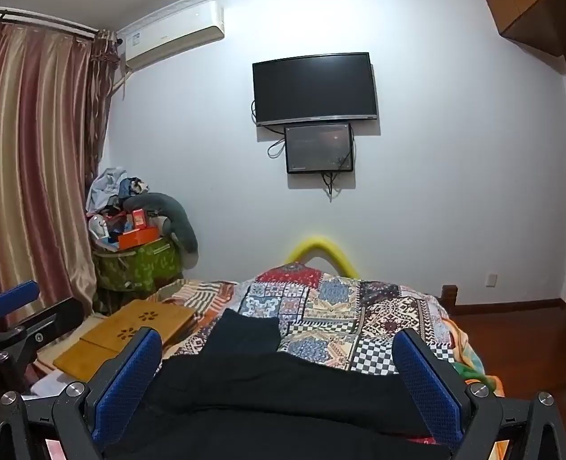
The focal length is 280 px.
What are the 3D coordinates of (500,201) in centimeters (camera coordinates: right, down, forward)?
(142.1, -22.7, 140.0)

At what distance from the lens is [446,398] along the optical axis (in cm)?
6.7

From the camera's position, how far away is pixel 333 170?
1.566 metres

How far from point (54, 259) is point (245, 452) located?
68.13 inches

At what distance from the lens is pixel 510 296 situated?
1.490 m

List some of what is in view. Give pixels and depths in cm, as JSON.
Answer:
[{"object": "pants", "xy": [283, 432], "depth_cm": 33.5}]

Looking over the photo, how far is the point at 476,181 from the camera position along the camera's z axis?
142.4 centimetres

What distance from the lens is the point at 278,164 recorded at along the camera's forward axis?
1701 mm

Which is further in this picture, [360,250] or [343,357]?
[360,250]

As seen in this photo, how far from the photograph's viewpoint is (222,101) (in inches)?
66.57

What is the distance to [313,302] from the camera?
877 millimetres

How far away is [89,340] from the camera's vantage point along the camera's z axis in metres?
0.737

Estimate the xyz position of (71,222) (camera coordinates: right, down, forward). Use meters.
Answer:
(-1.438, -0.087, 1.488)

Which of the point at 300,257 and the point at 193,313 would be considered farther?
the point at 300,257

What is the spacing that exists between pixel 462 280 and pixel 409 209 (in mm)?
640

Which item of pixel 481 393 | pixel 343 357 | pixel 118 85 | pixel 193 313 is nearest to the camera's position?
pixel 481 393

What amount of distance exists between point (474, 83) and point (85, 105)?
2.776 m

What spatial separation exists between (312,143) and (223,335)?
47.17 inches
